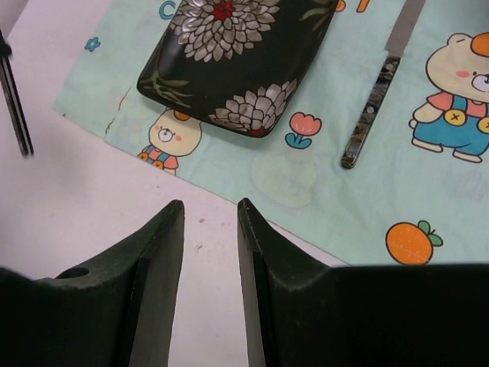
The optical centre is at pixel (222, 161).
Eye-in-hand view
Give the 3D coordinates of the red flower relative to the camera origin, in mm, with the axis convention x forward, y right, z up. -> (346, 81, 37)
